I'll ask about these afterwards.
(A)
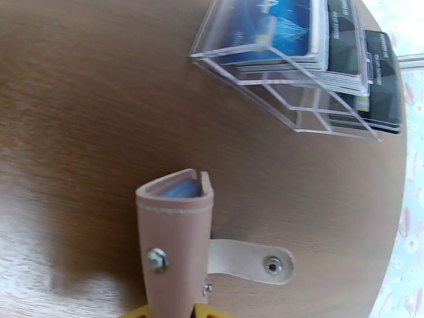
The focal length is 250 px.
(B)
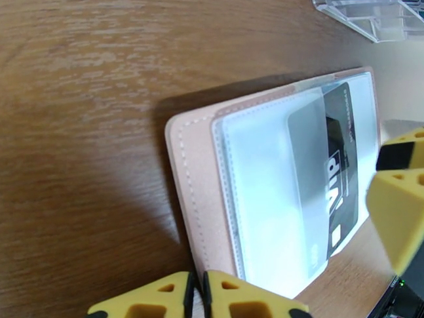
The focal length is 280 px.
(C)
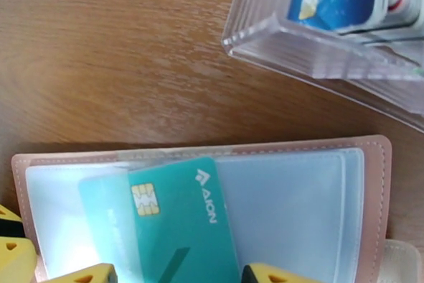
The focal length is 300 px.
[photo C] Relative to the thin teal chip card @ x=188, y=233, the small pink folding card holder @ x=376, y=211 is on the right in the image.
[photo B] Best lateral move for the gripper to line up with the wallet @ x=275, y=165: right.
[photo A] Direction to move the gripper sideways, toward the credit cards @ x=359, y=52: right.
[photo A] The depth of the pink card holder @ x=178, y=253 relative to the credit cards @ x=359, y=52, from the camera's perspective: closer.
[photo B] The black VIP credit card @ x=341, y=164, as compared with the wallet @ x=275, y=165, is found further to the right in the image.
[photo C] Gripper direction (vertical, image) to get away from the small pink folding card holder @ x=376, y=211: down.
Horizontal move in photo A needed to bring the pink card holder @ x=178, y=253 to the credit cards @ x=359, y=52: right.
